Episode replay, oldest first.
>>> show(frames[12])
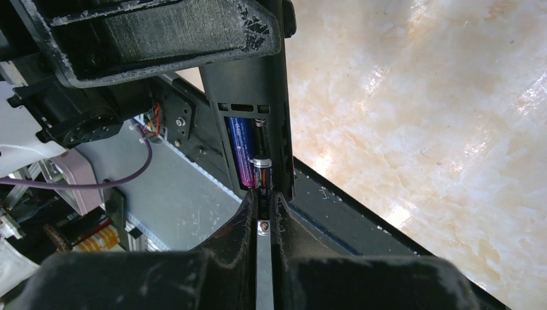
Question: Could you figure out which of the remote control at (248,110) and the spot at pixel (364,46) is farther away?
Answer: spot at pixel (364,46)

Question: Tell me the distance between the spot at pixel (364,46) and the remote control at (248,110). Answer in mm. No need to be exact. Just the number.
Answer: 161

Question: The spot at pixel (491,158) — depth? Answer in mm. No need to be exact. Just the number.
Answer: 226

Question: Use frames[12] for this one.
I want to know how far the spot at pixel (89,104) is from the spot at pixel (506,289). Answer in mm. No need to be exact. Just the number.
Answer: 492

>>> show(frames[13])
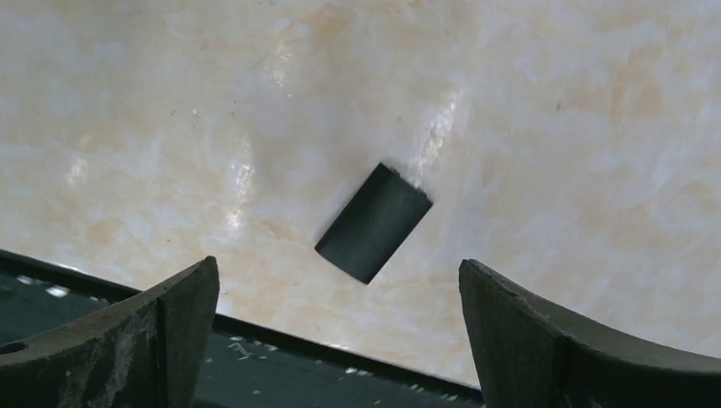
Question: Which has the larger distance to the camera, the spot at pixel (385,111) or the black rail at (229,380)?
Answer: black rail at (229,380)

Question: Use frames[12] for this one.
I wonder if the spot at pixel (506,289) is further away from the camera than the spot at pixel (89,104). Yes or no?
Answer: No

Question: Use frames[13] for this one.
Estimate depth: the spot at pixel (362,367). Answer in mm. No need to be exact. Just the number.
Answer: 275

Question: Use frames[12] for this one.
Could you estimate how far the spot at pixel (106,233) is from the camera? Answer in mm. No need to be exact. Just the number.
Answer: 3452

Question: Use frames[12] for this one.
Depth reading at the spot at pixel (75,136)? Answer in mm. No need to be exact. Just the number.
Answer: 323

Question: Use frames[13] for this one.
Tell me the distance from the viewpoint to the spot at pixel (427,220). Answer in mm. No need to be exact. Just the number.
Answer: 244

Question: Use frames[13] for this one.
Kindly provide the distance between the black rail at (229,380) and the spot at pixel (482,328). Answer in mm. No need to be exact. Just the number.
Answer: 204

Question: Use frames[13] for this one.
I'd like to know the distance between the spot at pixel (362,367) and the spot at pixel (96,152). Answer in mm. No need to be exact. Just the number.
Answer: 204

